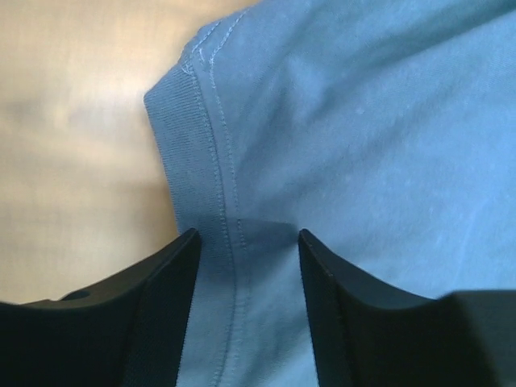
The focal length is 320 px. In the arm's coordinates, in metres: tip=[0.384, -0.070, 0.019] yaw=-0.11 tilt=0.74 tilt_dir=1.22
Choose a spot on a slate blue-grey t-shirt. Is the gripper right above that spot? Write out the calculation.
Slate blue-grey t-shirt: pixel (353, 121)
Where the gripper would land: (247, 232)
Gap right in the picture: about 0.058 m
Gap up in the picture: about 0.053 m
Picture right, in the arm's axes = (cos(yaw), sin(yaw)) = (cos(-0.11), sin(-0.11)) = (0.994, -0.110)
Picture up, in the arm's axes = (-sin(yaw), cos(yaw)) = (0.110, 0.994)
Move = gap right * picture right + gap up * picture up = 0.058 * (0.994, -0.110) + 0.053 * (0.110, 0.994) = (0.063, 0.046) m
New position = tip + move = (0.384, -0.070) + (0.063, 0.046) = (0.447, -0.024) m
Length of the move = sqrt(0.063^2 + 0.046^2) = 0.078 m
Lined up (within 0.02 m)? 0.078 >= 0.02, so no
